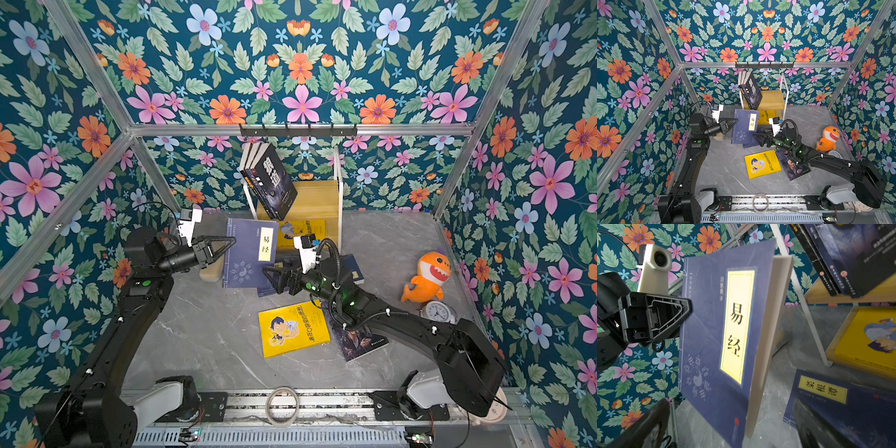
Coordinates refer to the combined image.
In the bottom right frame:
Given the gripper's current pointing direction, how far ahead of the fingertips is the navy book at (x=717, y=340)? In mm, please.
59
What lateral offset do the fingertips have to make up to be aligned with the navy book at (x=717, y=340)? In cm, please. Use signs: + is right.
-1.2
